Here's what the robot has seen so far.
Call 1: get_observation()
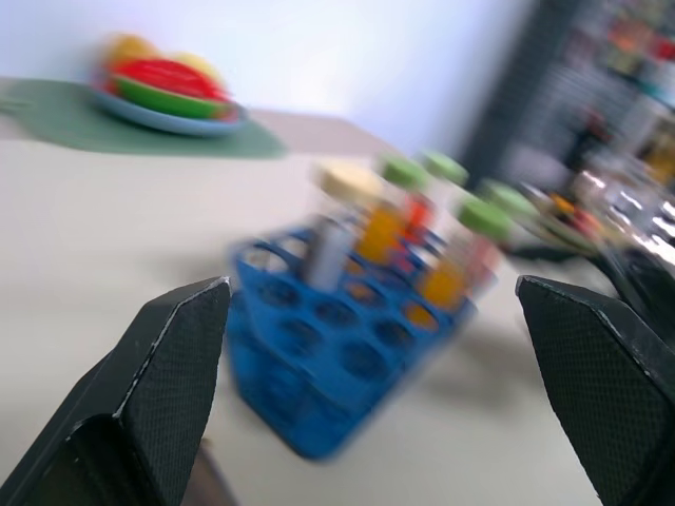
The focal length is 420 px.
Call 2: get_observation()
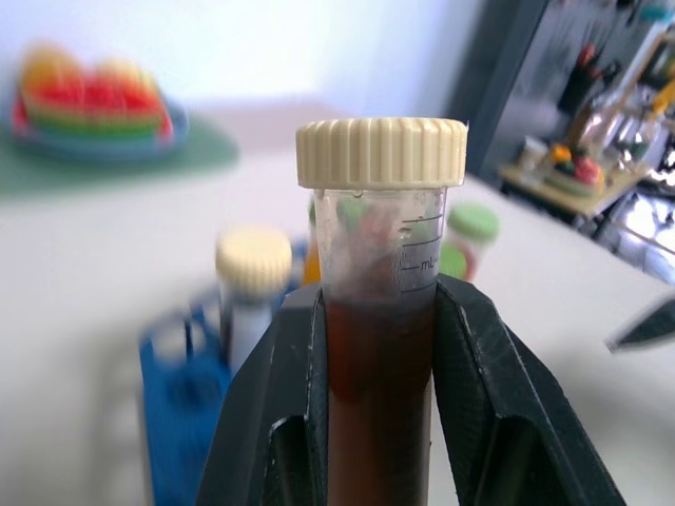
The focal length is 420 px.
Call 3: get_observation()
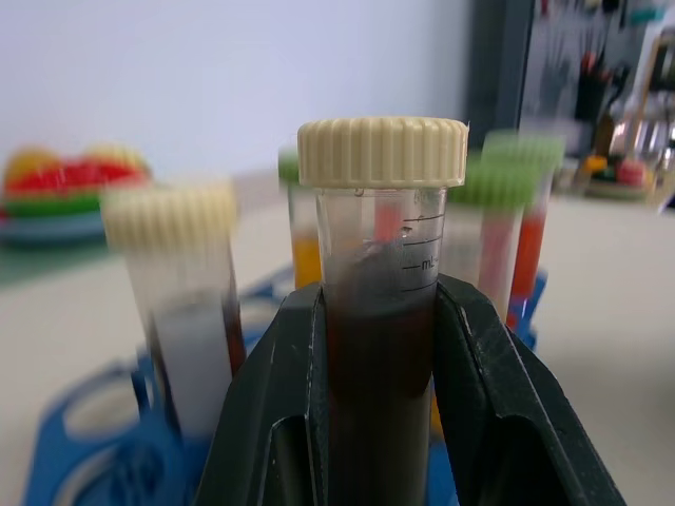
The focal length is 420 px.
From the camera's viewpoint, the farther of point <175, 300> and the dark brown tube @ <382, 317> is point <175, 300>.
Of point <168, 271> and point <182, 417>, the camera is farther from point <182, 417>.
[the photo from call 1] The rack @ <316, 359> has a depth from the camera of 0.22 m.
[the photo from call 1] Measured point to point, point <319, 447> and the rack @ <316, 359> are 0.05 m apart.
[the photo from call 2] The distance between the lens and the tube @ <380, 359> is 0.08 m.
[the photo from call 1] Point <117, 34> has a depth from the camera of 0.56 m.
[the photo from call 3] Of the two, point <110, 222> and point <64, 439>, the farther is point <64, 439>.
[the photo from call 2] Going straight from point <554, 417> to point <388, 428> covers 0.04 m.
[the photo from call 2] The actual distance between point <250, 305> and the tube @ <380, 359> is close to 0.13 m.
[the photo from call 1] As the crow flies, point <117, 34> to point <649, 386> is 0.69 m.
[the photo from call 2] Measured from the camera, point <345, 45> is 0.83 m away.
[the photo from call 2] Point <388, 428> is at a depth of 0.09 m.
